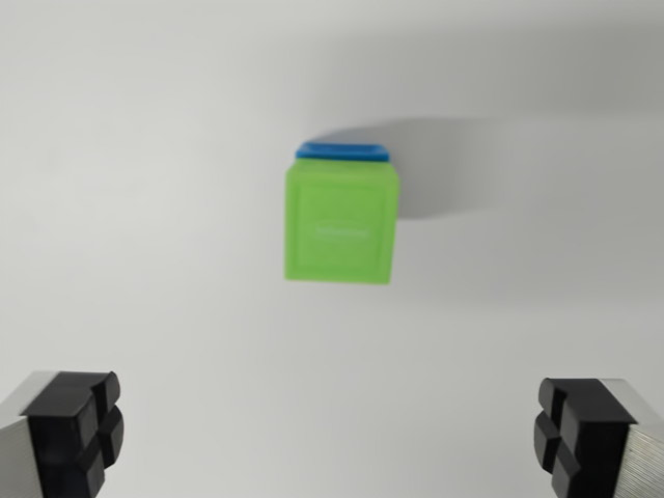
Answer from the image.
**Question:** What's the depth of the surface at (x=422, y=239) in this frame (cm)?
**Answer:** 36.4

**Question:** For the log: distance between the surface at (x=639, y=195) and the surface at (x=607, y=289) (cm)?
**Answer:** 6.8

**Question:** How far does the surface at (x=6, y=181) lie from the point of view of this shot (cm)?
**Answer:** 35.7

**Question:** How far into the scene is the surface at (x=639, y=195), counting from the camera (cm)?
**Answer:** 35.3

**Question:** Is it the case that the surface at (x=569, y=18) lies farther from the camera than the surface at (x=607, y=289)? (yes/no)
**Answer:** No.

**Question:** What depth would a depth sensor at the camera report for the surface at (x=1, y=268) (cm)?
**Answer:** 37.5

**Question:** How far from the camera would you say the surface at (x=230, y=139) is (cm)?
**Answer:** 34.6

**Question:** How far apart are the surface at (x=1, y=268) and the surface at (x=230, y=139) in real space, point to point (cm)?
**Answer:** 19.1

